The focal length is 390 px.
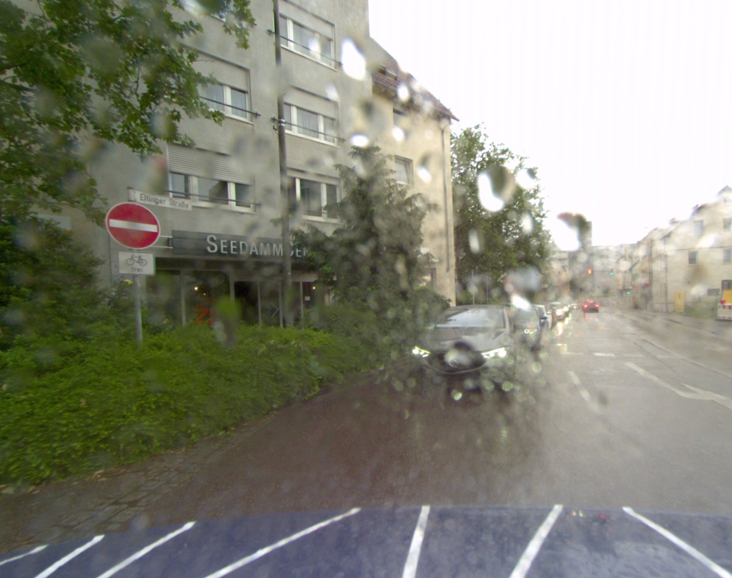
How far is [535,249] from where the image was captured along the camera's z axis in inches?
1214

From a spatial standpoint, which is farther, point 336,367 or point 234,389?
point 336,367

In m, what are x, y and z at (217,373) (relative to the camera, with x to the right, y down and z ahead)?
(-1.87, 1.12, 5.48)

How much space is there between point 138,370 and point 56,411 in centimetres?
85

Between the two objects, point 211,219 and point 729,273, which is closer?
point 211,219

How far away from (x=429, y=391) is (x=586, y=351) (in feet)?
25.6

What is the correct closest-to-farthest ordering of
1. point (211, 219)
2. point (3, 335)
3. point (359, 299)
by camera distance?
point (3, 335)
point (359, 299)
point (211, 219)

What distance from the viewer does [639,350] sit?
1188 centimetres

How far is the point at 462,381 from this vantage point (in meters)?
6.12

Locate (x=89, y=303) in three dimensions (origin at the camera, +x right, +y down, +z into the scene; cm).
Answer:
(-372, 22, 612)

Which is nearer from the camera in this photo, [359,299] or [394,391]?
[394,391]

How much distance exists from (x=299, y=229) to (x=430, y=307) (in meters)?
5.17

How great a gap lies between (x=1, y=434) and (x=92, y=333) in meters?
1.94

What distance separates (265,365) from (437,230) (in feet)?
51.8

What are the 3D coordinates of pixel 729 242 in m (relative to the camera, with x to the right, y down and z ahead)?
(33.59, -4.40, 31.47)

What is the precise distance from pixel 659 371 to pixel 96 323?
1079 centimetres

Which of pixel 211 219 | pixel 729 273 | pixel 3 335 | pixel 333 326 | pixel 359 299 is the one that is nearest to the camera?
pixel 3 335

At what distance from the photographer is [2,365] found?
16.6ft

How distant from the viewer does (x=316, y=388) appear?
675 centimetres

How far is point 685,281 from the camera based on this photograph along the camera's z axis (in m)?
33.2

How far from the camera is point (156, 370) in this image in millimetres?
5058

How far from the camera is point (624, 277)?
72.2 meters

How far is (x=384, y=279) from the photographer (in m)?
9.96
